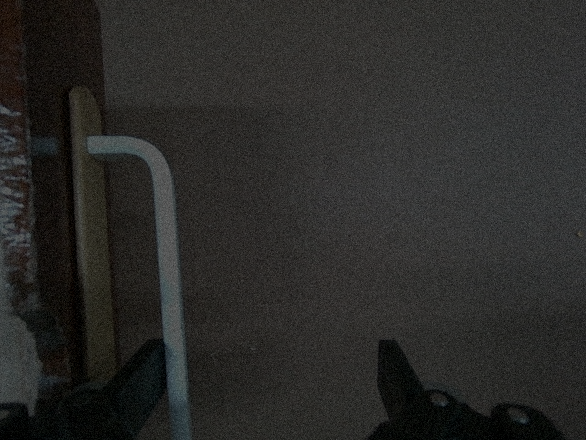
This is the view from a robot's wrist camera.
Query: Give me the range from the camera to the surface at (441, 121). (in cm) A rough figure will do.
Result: ~31 centimetres
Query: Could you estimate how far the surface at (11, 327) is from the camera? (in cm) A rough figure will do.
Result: ~11 centimetres
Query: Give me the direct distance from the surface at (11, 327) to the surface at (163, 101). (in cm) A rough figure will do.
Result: ~22 centimetres
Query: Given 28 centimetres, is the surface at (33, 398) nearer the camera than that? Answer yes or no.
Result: yes
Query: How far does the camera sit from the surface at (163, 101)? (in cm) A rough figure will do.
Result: ~28 centimetres
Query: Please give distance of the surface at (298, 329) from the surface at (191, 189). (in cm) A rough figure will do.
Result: ~14 centimetres
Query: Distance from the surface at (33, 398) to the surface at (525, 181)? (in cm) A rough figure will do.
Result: ~37 centimetres
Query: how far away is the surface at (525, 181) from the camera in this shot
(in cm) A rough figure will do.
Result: ~32 centimetres
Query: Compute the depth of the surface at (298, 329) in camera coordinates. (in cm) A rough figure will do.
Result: ~29 centimetres
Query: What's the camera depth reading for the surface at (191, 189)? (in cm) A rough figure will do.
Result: ~28 centimetres
